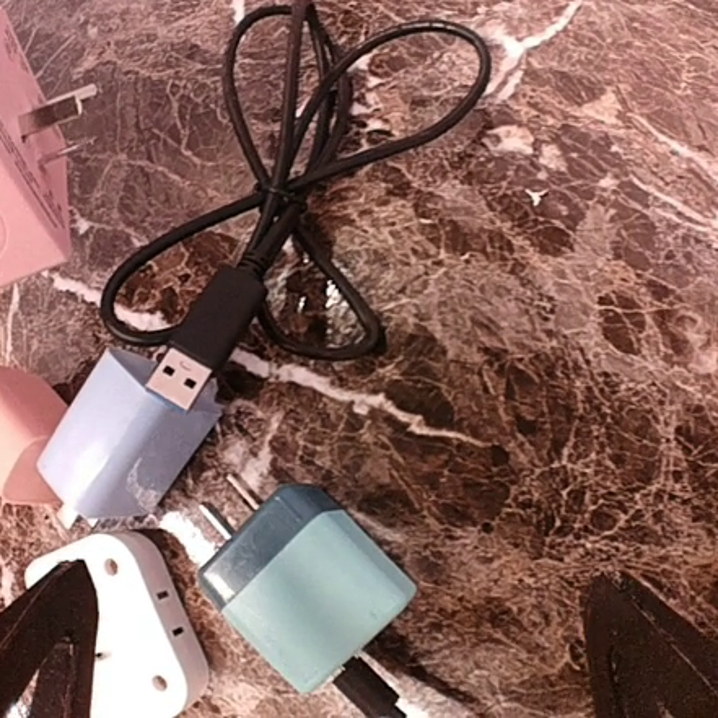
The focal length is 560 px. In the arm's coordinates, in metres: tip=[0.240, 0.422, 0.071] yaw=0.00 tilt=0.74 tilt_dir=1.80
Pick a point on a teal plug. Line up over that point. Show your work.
Teal plug: pixel (302, 580)
Spot straight below the gripper: (390, 579)
Gap right in the image ≈ -0.021 m
Gap up in the image ≈ -0.001 m
Image right, in the arm's axes = (cos(yaw), sin(yaw)) = (cos(0.00), sin(0.00)) = (1.000, 0.000)
Image up, in the arm's axes = (-sin(yaw), cos(yaw)) = (0.000, 1.000)
Move = gap right × image right + gap up × image up = -0.021 × (1.000, 0.000) + (-0.001) × (0.000, 1.000) = (-0.021, -0.001) m
Target = tip + move = (0.240, 0.422) + (-0.021, -0.001) = (0.219, 0.421) m
Distance to move = √((-0.021)² + (-0.001)²) = 0.021 m
Lined up before moving (within 0.02 m)? 0.021 ≥ 0.02, so no
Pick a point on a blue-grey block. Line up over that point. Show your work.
Blue-grey block: pixel (121, 445)
Spot straight below the gripper: (390, 579)
Gap right in the image ≈ -0.066 m
Gap up in the image ≈ 0.032 m
Image right, in the arm's axes = (cos(yaw), sin(yaw)) = (cos(0.00), sin(0.00)) = (1.000, 0.000)
Image up, in the arm's axes = (-sin(yaw), cos(yaw)) = (0.000, 1.000)
Move = gap right × image right + gap up × image up = -0.066 × (1.000, 0.000) + 0.032 × (0.000, 1.000) = (-0.066, 0.032) m
Target = tip + move = (0.240, 0.422) + (-0.066, 0.032) = (0.174, 0.454) m
Distance to move = √((-0.066)² + 0.032²) = 0.073 m
Lined up before moving (within 0.02 m)? 0.073 ≥ 0.02, so no
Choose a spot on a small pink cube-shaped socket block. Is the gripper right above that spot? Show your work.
Small pink cube-shaped socket block: pixel (5, 412)
Spot straight below the gripper: (390, 579)
Gap right in the image ≈ -0.114 m
Gap up in the image ≈ 0.040 m
Image right, in the arm's axes = (cos(yaw), sin(yaw)) = (cos(0.00), sin(0.00)) = (1.000, 0.000)
Image up, in the arm's axes = (-sin(yaw), cos(yaw)) = (0.000, 1.000)
Move = gap right × image right + gap up × image up = -0.114 × (1.000, 0.000) + 0.040 × (0.000, 1.000) = (-0.114, 0.040) m
Target = tip + move = (0.240, 0.422) + (-0.114, 0.040) = (0.126, 0.462) m
Distance to move = √((-0.114)² + 0.040²) = 0.121 m
Lined up (within 0.02 m)? 0.121 ≥ 0.02, so no
